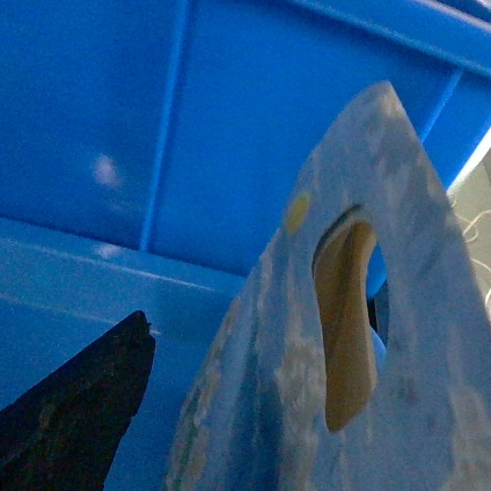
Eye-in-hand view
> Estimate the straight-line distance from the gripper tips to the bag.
The gap from the gripper tips to the bag is around 1 inch.
